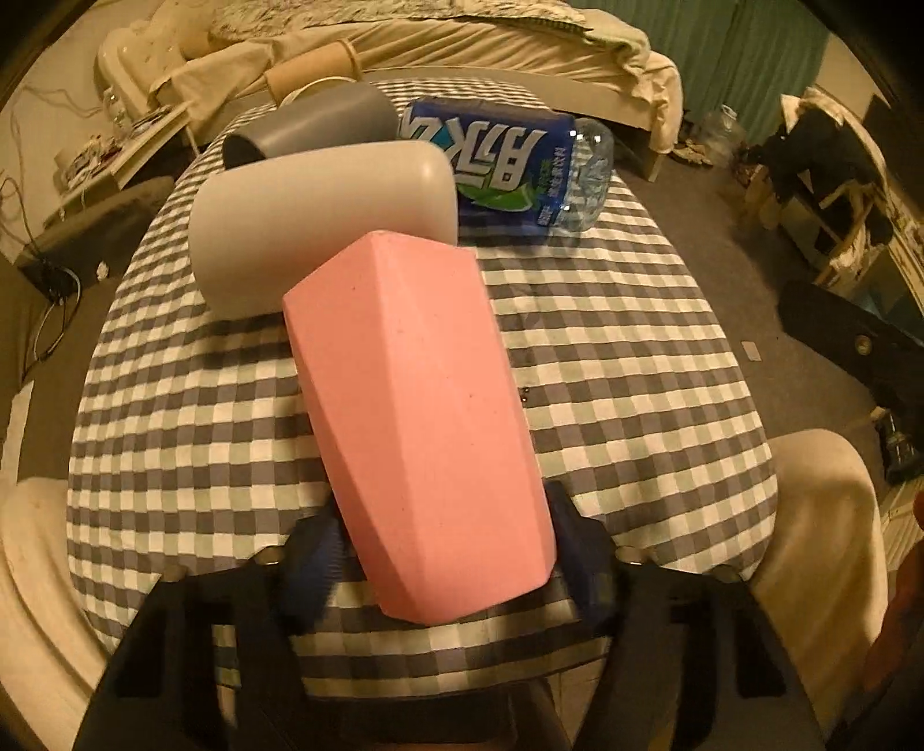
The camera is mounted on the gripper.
**Question:** If the picture were mirrored top-to-bottom, would the grey cup at column 330, row 125 then sit nearer the top edge than the pink faceted cup at column 416, row 428?
**Answer:** no

**Question:** If a horizontal line sweeps up the photo from its bottom edge, which would it touch first, the white cup at column 324, row 226 or the pink faceted cup at column 416, row 428?
**Answer:** the pink faceted cup

**Question:** Viewing this photo the right way up, on which side of the blue-labelled plastic bottle at column 509, row 168 does the grey cup at column 330, row 125 appear: left or right?
**Answer:** left

**Question:** Is it false or true that the blue-labelled plastic bottle at column 509, row 168 lies on the side of the white cup at column 324, row 226 opposite the right?
**Answer:** false

**Question:** In a depth map from this camera where larger values mean farther, would the pink faceted cup at column 416, row 428 have a larger value than the grey cup at column 330, row 125?
**Answer:** no

